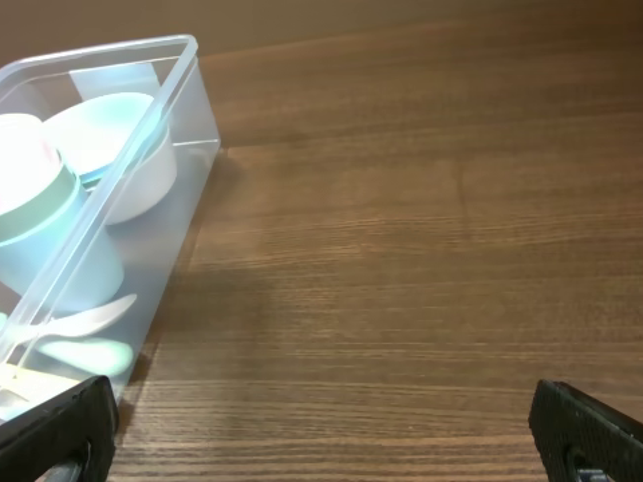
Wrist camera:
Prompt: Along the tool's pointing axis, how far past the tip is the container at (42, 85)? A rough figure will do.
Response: 13 inches

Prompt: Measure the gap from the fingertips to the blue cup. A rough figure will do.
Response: 9 inches

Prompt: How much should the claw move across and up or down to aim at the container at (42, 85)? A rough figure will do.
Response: left: 10 inches, up: 1 inch

